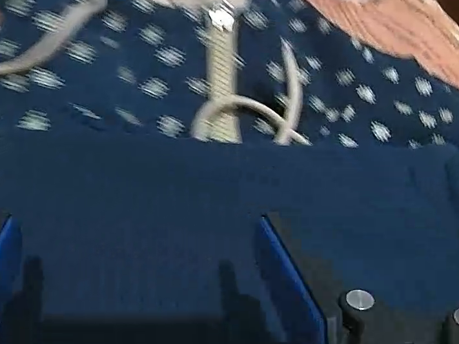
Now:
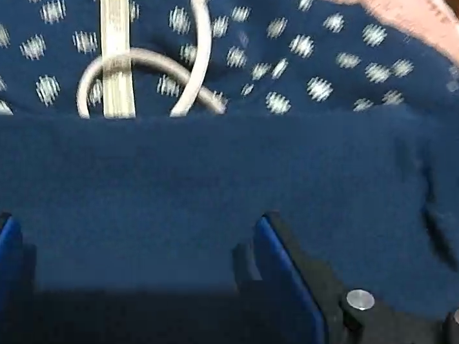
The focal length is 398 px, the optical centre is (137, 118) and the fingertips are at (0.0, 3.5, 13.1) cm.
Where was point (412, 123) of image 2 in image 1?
[452, 157]
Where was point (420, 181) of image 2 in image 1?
out of view
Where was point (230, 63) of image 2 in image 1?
[311, 108]
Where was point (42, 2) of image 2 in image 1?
[162, 47]
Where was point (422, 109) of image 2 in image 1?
out of view
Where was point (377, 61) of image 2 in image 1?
[427, 109]
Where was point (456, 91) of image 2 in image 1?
out of view
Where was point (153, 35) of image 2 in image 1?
[255, 84]
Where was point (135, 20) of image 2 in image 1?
[242, 70]
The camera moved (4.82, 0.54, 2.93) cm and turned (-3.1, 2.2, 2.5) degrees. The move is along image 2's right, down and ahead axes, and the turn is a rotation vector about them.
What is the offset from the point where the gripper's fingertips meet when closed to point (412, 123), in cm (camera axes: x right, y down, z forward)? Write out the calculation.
Same point in image 1: (452, 157)
Lens distortion: too large to triangulate
Depth by eye ≈ 15.0 cm
Right of the camera ≈ 12.6 cm
Down from the camera ≈ 0.2 cm
From the fingertips = (right, down, depth) − fingertips = (12.6, 0.2, 15.0) − (0.0, 3.5, 13.1) = (12.6, -3.3, 1.9) cm
Is that point where the fingertips would close? no
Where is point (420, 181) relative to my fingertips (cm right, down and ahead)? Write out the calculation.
Same point in image 1: out of view, so can't triangulate
Depth by eye ≈ 13.9 cm
Right of the camera ≈ 12.3 cm
Down from the camera ≈ 2.7 cm
From the fingertips = (right, down, depth) − fingertips = (12.3, 2.7, 13.9) − (0.0, 3.5, 13.1) = (12.3, -0.8, 0.8) cm
Is that point where the fingertips would close? no
